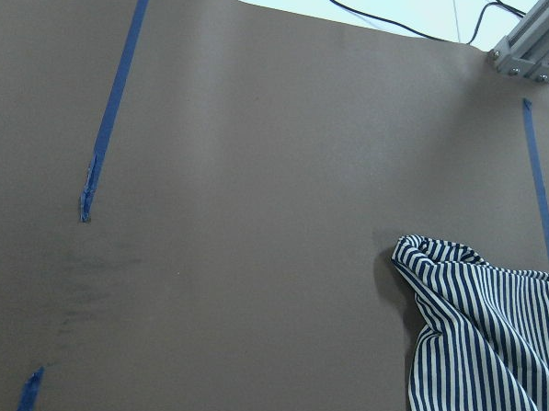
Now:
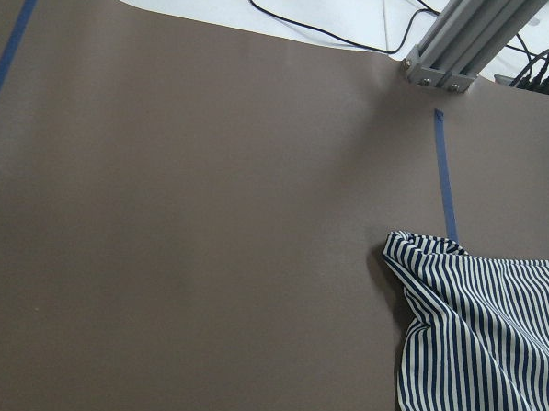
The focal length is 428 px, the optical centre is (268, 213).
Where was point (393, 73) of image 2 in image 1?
[480, 63]
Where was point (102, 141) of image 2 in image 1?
[218, 125]
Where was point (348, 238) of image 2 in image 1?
[446, 220]
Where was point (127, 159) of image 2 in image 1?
[241, 142]
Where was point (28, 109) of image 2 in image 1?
[152, 95]
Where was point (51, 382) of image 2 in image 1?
[191, 339]
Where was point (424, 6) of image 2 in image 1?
[494, 0]
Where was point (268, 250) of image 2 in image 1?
[373, 229]
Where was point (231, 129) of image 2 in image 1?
[332, 115]
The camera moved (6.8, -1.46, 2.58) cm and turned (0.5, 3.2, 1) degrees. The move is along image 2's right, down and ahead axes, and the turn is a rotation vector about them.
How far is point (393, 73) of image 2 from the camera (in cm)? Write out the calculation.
In image 1: (480, 63)
Lens distortion: small
With the camera's turn undone = (480, 63) rotated by (-0.5, -3.2, -1) degrees = (448, 68)
Disparity in x = 448 - 393 = 55 px
Pixels from centre = 448 - 268 = 180 px
Depth = (focal length · move right - pixels from centre · move ahead) / disparity = (428 · 6.8 - 180 · 2.58) / 55 = (2910.4 - 464.4) / 55 = 2446 / 55 = 44.5 cm
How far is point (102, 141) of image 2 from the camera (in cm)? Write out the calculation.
In image 1: (218, 125)
Lens distortion: small
With the camera's turn undone = (218, 125) rotated by (-0.5, -3.2, -1) degrees = (192, 129)
Disparity in x = 192 - 102 = 90 px
Pixels from centre = 192 - 268 = -76 px
Depth = (focal length · move right - pixels from centre · move ahead) / disparity = (428 · 6.8 - (-76) · 2.58) / 90 = (2910.4 - (-196.08)) / 90 = 3106.48 / 90 = 34.5 cm
